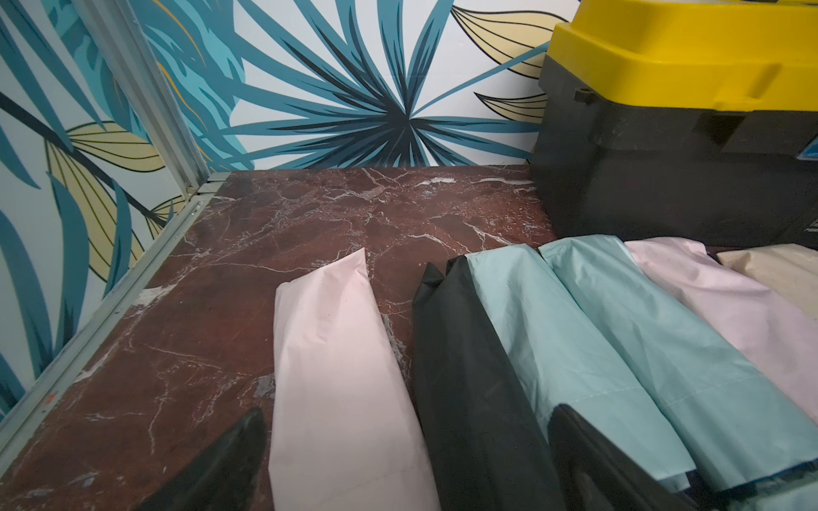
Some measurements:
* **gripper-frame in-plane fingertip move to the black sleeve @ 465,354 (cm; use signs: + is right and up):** [3, -3]
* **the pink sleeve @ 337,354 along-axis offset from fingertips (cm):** 8
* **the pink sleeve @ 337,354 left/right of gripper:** left
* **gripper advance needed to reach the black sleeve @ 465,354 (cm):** 6
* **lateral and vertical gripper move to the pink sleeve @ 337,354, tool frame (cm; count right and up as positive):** [-5, -5]
